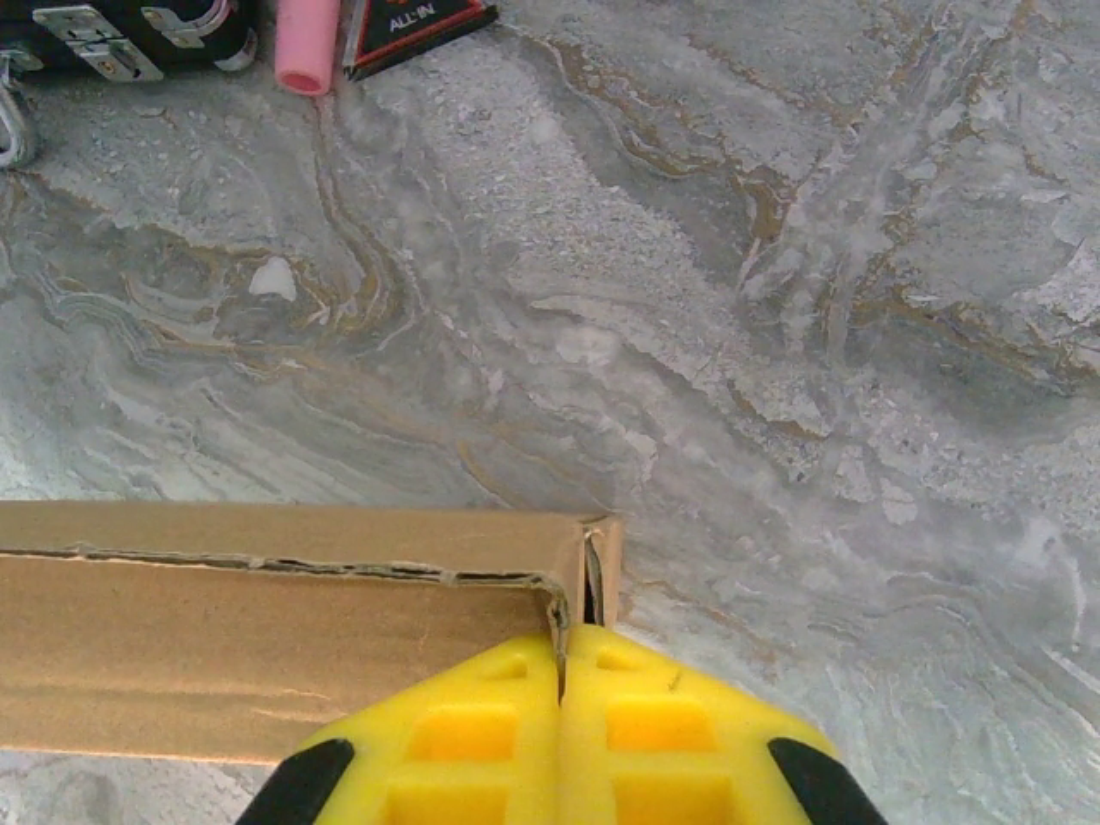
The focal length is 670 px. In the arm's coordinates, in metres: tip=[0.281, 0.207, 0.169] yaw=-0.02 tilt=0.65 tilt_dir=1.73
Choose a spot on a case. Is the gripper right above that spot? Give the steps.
Case: at (131, 42)
Going straight down, the gripper lands at: (616, 594)
Error right in the image: about -0.182 m
Error up in the image: about 0.216 m
Image right, in the arm's axes = (cos(yaw), sin(yaw)) = (cos(-0.02), sin(-0.02)) = (1.000, -0.020)
Image up, in the arm's axes = (-sin(yaw), cos(yaw)) = (0.020, 1.000)
Move = error right * image right + error up * image up = -0.182 * (1.000, -0.020) + 0.216 * (0.020, 1.000) = (-0.178, 0.220) m
Goal = tip + move = (0.281, 0.207) + (-0.178, 0.220) = (0.103, 0.427) m
Distance to move = sqrt((-0.178)^2 + 0.220^2) = 0.283 m
Lined up (within 0.02 m)? 0.283 >= 0.02, so no
